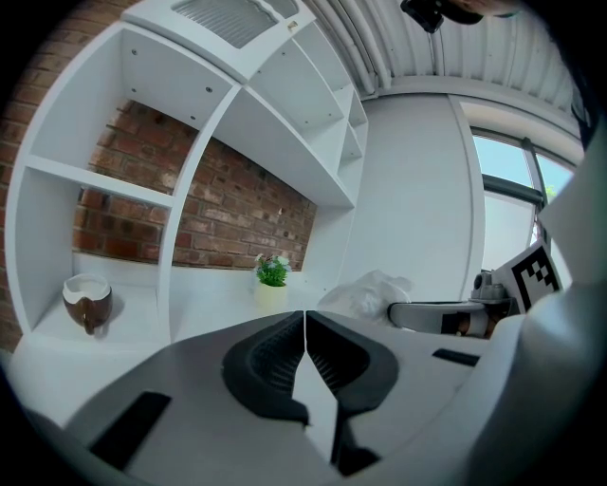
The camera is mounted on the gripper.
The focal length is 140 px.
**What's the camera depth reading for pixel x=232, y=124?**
Estimated at 11.5 inches.

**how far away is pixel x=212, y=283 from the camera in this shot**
17.1 inches from the camera.

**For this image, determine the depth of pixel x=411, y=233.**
28.3 inches.

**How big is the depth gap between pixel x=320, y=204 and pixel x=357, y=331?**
Looks like 30.1 inches.

